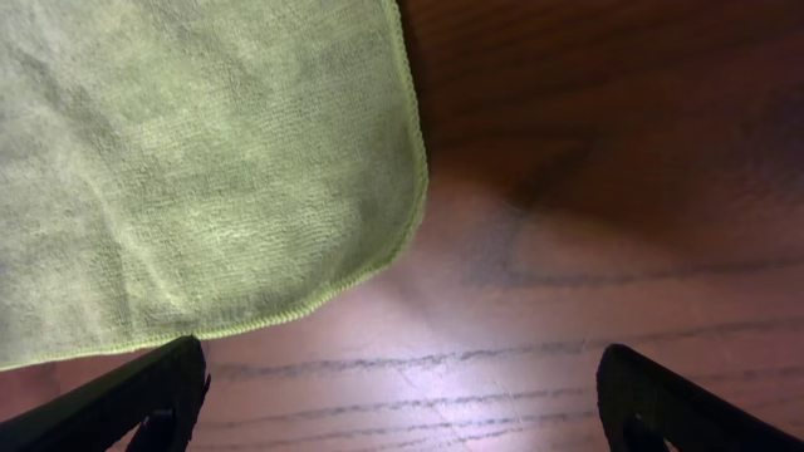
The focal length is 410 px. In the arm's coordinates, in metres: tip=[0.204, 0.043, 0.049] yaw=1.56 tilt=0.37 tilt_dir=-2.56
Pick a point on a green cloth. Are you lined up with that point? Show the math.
Green cloth: at (214, 173)
Where the gripper would land: (433, 297)
Gap right in the picture ≈ -0.091 m
Gap up in the picture ≈ 0.046 m
Picture right, in the arm's axes = (cos(yaw), sin(yaw)) = (cos(1.56), sin(1.56)) = (0.011, 1.000)
Picture up, in the arm's axes = (-sin(yaw), cos(yaw)) = (-1.000, 0.011)
Move = gap right × picture right + gap up × picture up = -0.091 × (0.011, 1.000) + 0.046 × (-1.000, 0.011) = (-0.047, -0.090) m
Goal = tip + move = (0.204, 0.043) + (-0.047, -0.090) = (0.157, -0.047) m
Length of the move = √((-0.047)² + (-0.090)²) = 0.102 m
Lined up (within 0.02 m)? 0.102 ≥ 0.02, so no
